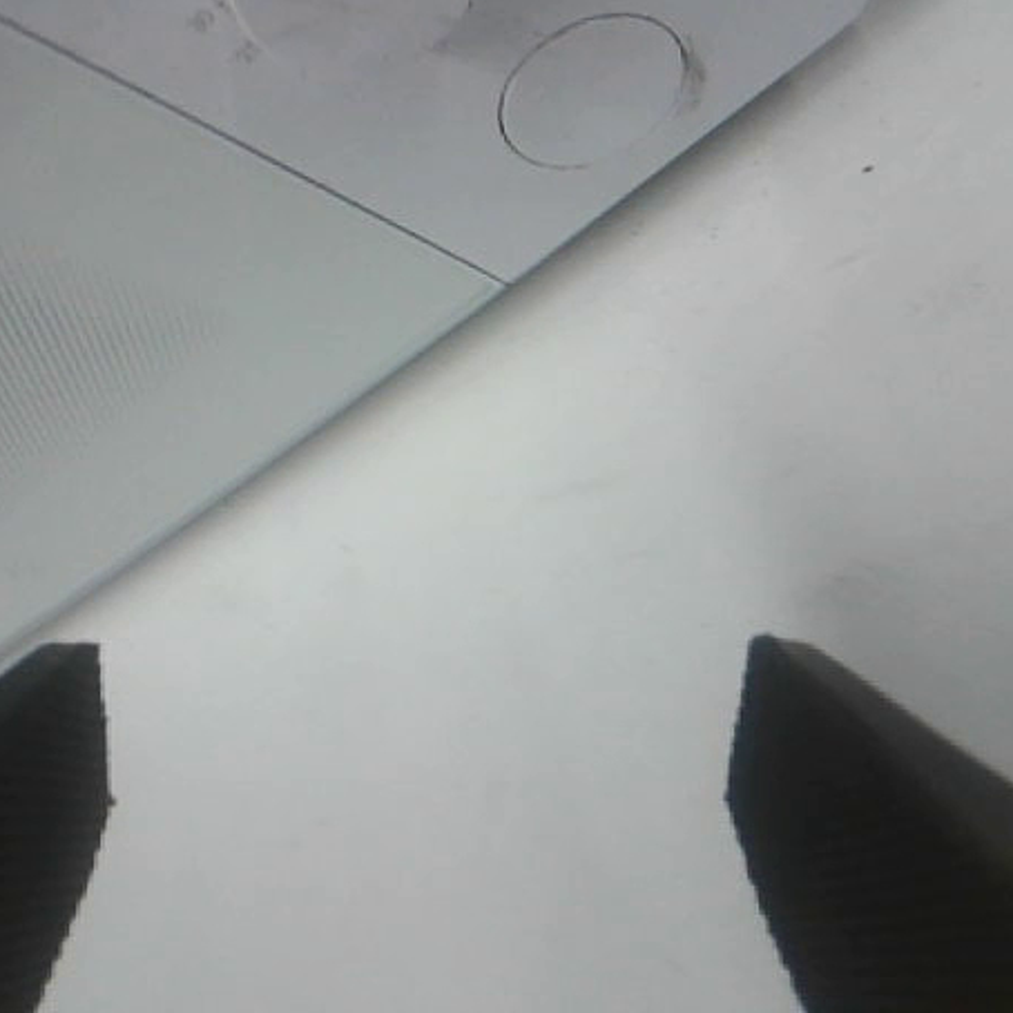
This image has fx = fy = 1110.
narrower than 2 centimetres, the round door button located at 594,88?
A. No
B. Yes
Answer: A
